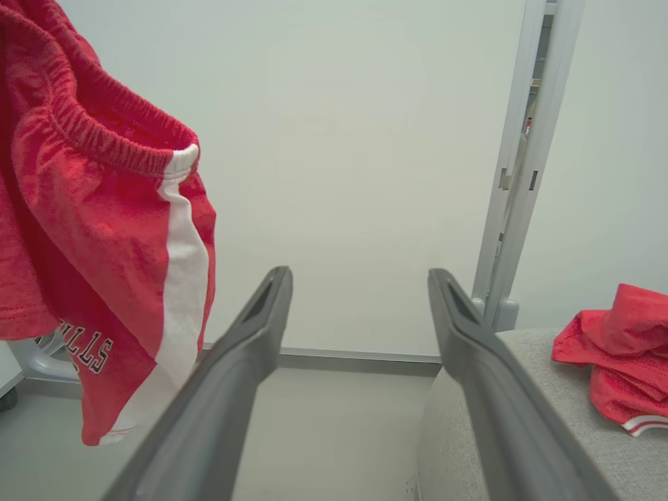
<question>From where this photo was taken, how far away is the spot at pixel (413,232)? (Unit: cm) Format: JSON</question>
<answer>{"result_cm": 62}</answer>
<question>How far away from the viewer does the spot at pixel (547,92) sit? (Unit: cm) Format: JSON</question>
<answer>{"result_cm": 51}</answer>
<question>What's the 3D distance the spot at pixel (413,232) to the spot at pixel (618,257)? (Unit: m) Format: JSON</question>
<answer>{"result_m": 0.38}</answer>
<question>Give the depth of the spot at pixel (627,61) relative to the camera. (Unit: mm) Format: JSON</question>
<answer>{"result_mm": 469}</answer>
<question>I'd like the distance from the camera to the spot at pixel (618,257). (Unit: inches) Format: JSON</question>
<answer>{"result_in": 23}</answer>
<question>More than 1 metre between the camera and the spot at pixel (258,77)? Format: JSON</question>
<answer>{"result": false}</answer>
